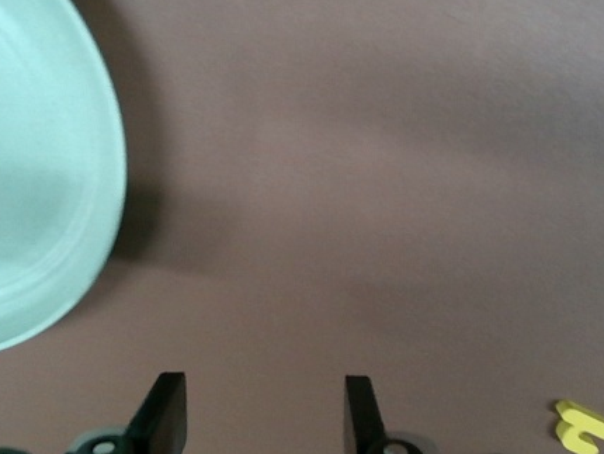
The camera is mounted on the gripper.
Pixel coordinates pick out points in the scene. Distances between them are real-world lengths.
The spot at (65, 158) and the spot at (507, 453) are 0.27 m apart.
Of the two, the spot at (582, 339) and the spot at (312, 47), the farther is the spot at (582, 339).
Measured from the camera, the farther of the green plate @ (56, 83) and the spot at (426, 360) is the spot at (426, 360).
